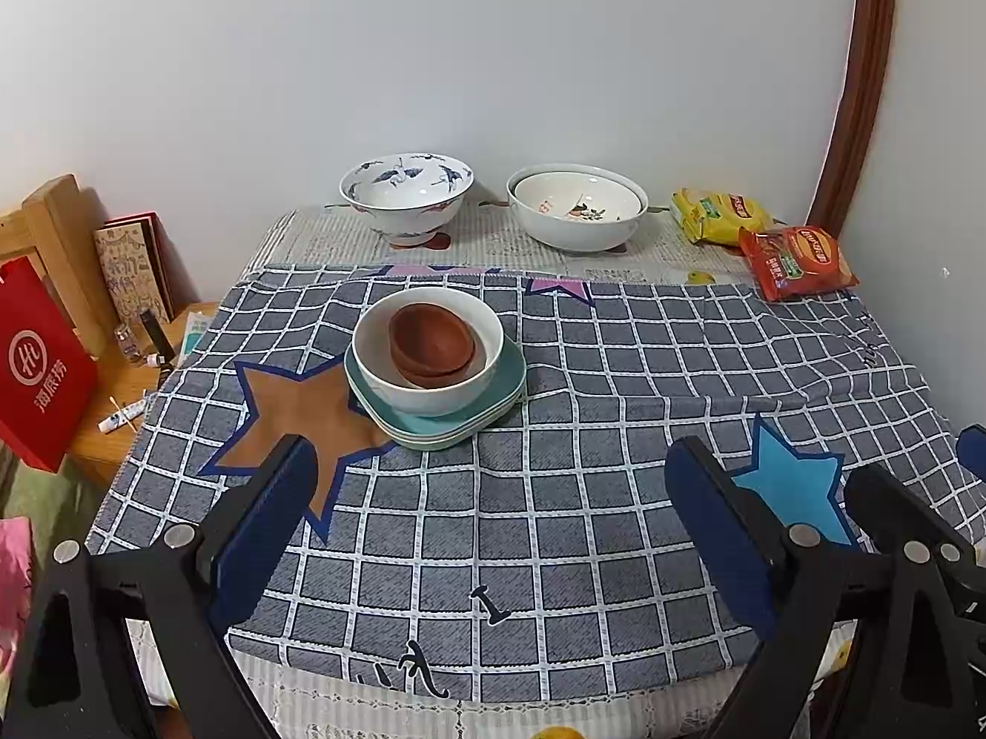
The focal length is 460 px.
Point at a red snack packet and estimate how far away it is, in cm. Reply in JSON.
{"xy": [793, 262], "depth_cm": 51.9}
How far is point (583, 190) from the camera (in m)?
0.672
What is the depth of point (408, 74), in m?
0.585
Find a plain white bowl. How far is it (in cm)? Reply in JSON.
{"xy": [369, 342], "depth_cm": 36.5}
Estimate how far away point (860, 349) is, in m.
0.434
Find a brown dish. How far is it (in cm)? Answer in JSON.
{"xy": [431, 342], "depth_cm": 38.1}
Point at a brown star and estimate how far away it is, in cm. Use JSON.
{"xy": [286, 402], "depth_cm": 37.1}
